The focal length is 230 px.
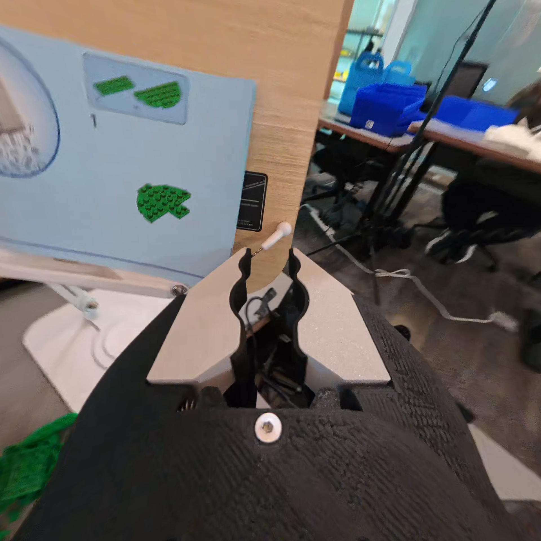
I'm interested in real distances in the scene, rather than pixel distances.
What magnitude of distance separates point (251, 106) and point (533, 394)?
1754mm

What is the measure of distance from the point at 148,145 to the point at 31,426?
0.30m

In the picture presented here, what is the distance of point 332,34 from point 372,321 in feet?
0.49

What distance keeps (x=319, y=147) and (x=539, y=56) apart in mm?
2015

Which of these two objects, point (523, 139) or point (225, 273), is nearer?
point (225, 273)

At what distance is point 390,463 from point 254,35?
186 millimetres

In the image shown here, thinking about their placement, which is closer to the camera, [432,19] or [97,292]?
[97,292]

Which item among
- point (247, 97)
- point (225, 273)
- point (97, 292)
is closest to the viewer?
point (225, 273)

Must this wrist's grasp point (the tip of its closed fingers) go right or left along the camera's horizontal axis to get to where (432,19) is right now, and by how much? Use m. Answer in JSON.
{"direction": "right", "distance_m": 1.692}

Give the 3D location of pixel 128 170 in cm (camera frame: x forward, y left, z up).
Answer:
(14.1, 8.8, 6.2)

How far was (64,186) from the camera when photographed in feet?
0.48

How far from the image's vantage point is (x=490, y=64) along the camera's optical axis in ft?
7.28

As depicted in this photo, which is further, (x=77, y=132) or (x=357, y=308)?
(x=77, y=132)

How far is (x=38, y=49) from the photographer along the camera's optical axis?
11.8 cm

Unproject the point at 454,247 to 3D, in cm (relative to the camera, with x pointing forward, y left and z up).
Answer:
(175.8, -142.2, 17.6)

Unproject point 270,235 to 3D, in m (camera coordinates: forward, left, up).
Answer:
(0.169, 0.000, 0.026)

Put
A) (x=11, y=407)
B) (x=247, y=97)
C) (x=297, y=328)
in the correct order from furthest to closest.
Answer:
(x=11, y=407) → (x=247, y=97) → (x=297, y=328)

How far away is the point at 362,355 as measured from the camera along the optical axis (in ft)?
0.23

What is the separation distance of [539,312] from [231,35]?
7.429 feet

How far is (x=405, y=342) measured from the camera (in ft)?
0.24

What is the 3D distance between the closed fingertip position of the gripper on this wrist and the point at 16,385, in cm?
33.0

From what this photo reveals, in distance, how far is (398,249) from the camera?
1.82 meters

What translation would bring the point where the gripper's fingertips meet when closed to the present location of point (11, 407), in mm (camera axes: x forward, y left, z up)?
(85, 270, -157)

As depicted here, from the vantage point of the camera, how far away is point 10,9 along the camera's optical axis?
0.366ft

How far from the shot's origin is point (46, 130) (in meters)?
0.13

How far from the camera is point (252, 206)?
0.526 feet

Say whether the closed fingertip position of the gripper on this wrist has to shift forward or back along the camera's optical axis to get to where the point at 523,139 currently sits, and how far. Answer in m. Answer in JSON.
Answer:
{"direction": "forward", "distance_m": 0.824}
